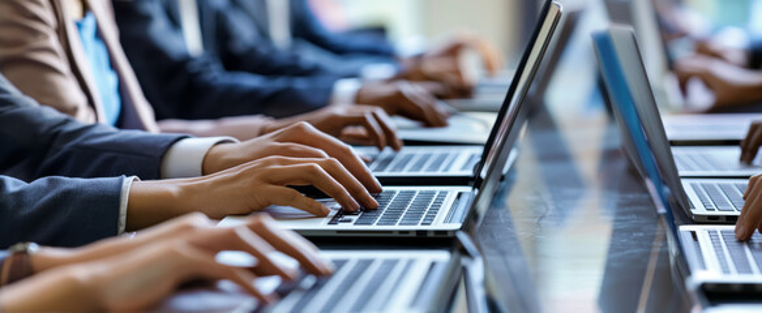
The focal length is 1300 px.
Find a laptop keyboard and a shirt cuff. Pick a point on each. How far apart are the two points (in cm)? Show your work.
Laptop keyboard: pixel (397, 209), depth ≈ 125.7 cm
Shirt cuff: pixel (188, 157), depth ≈ 139.1 cm
Gap in the image plane ≈ 22.7 cm
Depth gap = 139.1 − 125.7 = 13.4 cm
Distance = √(gap in the image plane² + depth gap²) = √(22.7² + 13.4²) = 26.4 cm
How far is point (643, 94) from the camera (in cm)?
126.3
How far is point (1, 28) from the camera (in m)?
1.565
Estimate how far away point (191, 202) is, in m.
1.253
